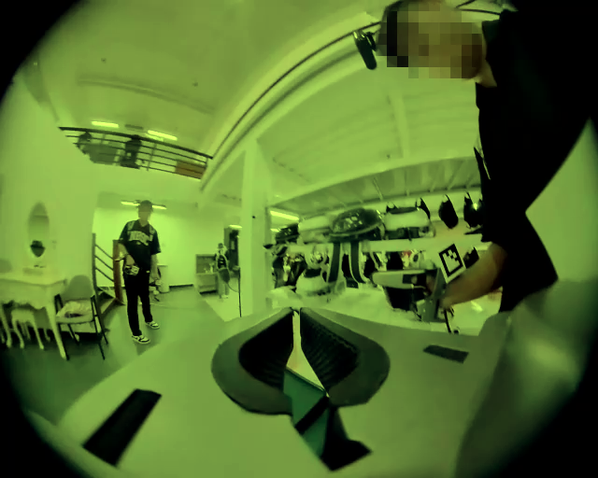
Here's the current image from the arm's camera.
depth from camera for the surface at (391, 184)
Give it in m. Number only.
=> 0.83
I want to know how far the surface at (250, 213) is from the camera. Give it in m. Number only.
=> 1.30
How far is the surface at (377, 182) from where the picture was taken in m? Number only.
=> 0.82
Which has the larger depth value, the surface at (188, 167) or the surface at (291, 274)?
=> surface at (188, 167)
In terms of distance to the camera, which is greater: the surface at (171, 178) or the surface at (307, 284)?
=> surface at (171, 178)
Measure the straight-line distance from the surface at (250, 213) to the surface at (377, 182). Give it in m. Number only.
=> 1.09
